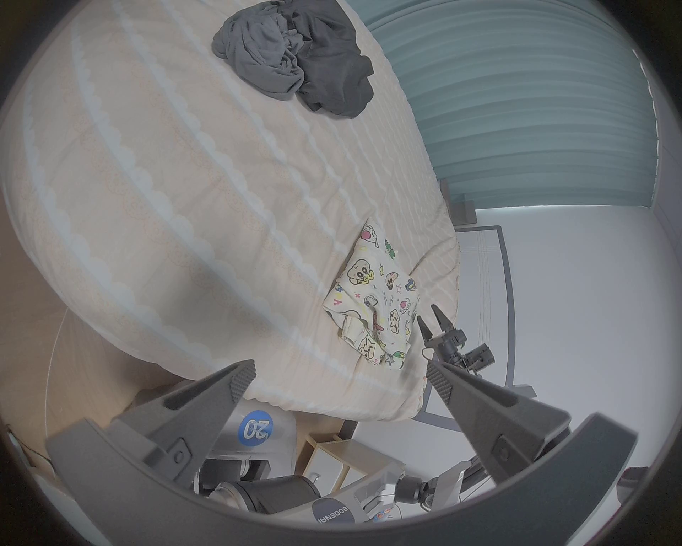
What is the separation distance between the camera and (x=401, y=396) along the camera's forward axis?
54.4 centimetres

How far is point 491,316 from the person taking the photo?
0.889m

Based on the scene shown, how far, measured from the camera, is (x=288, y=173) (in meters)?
0.223

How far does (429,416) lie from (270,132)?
121.8cm

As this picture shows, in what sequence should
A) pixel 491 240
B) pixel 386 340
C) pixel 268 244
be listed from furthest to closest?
pixel 491 240 > pixel 386 340 > pixel 268 244

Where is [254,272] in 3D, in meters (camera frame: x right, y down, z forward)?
(-0.093, 0.000, 0.189)

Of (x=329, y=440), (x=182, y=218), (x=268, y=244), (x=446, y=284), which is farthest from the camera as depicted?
(x=329, y=440)

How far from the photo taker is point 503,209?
50.92 inches

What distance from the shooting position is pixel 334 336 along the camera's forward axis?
0.288 metres

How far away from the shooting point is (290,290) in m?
0.225

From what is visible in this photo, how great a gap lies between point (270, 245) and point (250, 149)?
118 mm

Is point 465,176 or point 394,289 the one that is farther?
point 465,176

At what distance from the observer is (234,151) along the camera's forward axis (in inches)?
6.50

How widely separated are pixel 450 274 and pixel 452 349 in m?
0.535

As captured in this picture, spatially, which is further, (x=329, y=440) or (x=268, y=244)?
(x=329, y=440)

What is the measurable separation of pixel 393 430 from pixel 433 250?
960mm

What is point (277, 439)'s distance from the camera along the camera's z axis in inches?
14.33

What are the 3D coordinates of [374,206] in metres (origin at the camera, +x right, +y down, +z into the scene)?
(0.076, -0.149, 0.396)

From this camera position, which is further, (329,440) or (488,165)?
(488,165)

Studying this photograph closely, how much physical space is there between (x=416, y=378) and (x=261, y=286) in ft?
2.332

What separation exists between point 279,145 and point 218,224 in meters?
0.139

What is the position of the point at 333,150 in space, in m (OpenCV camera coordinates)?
(-0.012, -0.218, 0.293)

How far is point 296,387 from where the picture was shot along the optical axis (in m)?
0.234
